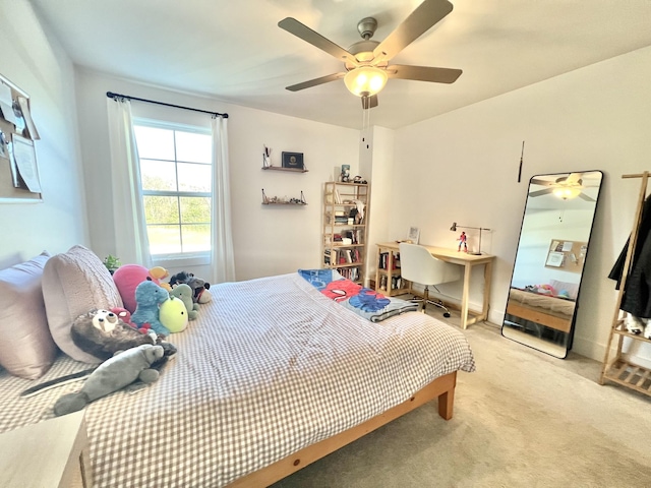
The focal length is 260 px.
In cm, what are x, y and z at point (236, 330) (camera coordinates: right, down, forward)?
(-47, 46, 139)

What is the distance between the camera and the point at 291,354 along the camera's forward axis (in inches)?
45.6

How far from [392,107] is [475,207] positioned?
1486 millimetres

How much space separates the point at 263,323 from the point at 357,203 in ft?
8.65

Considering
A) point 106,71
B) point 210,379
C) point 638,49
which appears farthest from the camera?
point 106,71

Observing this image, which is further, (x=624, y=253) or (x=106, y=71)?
(x=106, y=71)

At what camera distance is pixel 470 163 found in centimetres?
297

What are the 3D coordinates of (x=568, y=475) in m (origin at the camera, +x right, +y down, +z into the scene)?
(1.14, 1.09, 1.23)

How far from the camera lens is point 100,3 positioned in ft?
5.05

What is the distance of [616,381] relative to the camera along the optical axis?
179 centimetres

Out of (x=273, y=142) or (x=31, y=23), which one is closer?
(x=31, y=23)

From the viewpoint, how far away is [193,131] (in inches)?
113

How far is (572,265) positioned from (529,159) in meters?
1.05

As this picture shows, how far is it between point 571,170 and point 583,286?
101 centimetres

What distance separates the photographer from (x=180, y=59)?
2.11 m

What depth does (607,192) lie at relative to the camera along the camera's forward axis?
2088 millimetres

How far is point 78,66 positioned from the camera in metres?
2.27

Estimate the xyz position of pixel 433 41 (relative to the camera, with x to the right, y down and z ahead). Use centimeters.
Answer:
(73, -137, 177)

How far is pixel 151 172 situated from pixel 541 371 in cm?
396

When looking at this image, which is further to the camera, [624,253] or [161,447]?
[624,253]

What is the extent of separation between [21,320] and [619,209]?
3.59 m

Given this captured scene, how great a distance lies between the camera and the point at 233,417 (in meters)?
0.87

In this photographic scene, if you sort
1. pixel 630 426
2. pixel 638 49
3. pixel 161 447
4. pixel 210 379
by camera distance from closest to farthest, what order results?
pixel 161 447 < pixel 210 379 < pixel 630 426 < pixel 638 49
